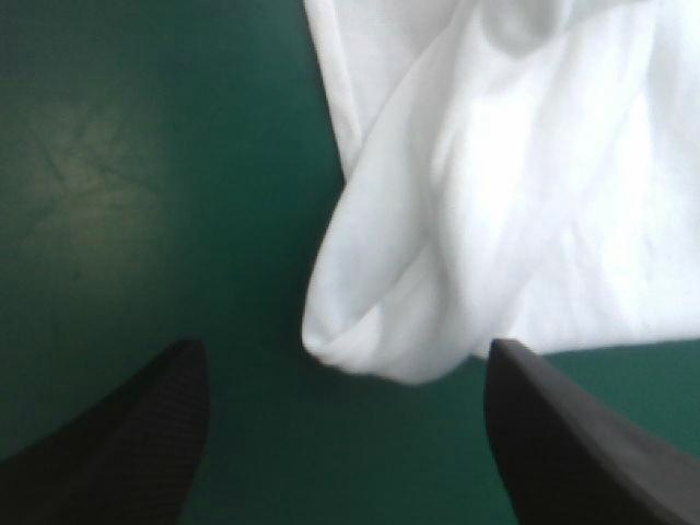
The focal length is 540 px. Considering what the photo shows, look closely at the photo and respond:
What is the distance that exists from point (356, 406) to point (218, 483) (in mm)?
48

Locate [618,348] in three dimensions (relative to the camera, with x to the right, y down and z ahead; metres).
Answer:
(0.076, 0.031, 0.152)

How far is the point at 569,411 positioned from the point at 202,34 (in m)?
0.11

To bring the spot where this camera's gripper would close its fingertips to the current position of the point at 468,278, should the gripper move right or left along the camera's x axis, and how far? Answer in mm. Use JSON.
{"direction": "right", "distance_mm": 29}

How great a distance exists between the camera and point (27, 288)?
0.14 meters

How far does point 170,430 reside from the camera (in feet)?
0.32

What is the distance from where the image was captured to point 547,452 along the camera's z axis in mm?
89

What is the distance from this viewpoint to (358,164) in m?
0.14

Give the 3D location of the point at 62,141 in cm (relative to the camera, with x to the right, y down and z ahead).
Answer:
(-7.1, -2.4, 13.7)

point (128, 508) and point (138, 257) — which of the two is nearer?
point (128, 508)

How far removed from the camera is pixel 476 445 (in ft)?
0.52

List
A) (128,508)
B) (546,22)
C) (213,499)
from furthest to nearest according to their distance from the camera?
(213,499) > (546,22) > (128,508)

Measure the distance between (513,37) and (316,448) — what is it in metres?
0.12

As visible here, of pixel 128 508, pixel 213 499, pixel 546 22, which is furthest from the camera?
pixel 213 499

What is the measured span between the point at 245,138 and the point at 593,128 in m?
0.09

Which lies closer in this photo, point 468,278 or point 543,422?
point 543,422

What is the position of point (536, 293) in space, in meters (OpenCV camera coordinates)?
(0.050, 0.015, 0.143)

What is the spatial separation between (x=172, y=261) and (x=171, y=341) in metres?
0.02

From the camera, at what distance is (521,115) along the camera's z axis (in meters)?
0.13

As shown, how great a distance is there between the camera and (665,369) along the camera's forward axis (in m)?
0.15

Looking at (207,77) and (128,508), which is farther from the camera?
(207,77)

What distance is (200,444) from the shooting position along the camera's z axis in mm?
114

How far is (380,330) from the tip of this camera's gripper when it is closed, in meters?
0.02

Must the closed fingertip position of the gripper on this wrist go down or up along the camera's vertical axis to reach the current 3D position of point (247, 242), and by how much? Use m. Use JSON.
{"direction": "up", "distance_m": 0.030}

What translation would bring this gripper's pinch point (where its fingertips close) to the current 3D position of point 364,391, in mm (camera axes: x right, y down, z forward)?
(4, 13, 34)

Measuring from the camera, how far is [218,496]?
0.535ft

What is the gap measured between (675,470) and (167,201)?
0.392ft
